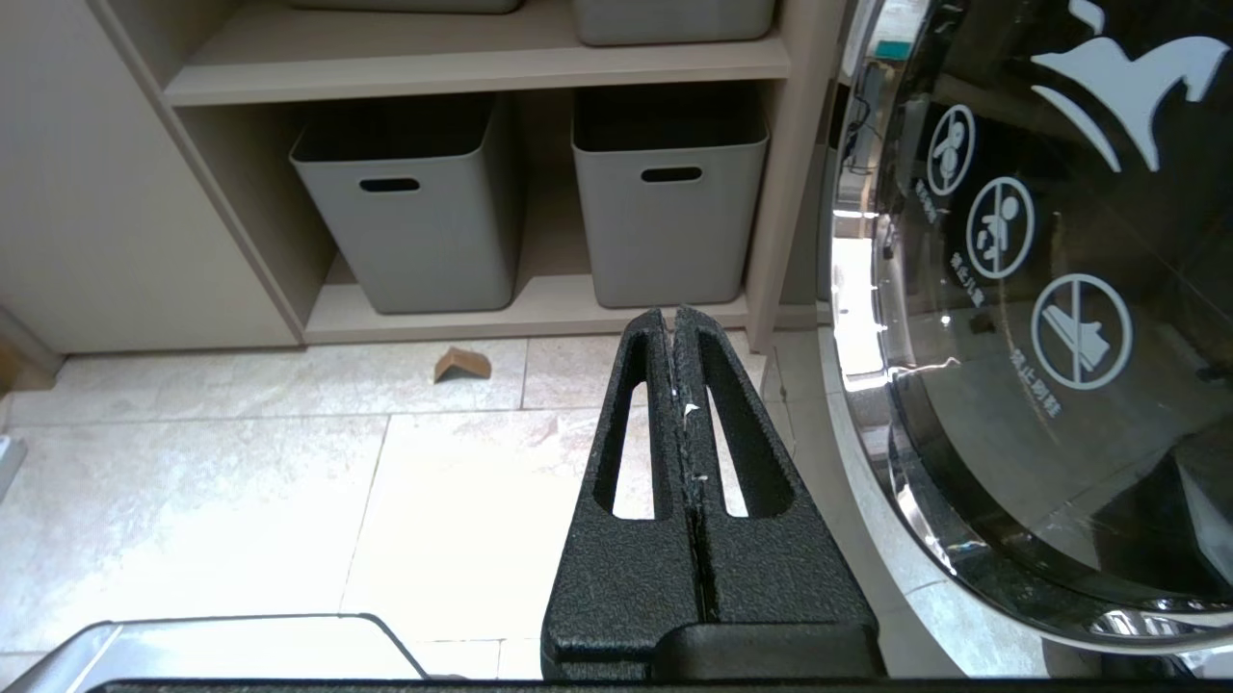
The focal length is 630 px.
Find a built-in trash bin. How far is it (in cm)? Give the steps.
Location: (652, 246)
Edges: (581, 198), (757, 190)
Size in the image = √((757 - 581)² + (198 - 190)²) = 176 px
True size ≈ 23.8 cm
Distance = focal length · true size / size in the image = 630 · 23.8 / 176 = 85.2 cm
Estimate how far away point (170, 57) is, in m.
0.73
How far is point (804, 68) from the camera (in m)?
0.66
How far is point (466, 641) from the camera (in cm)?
73.0
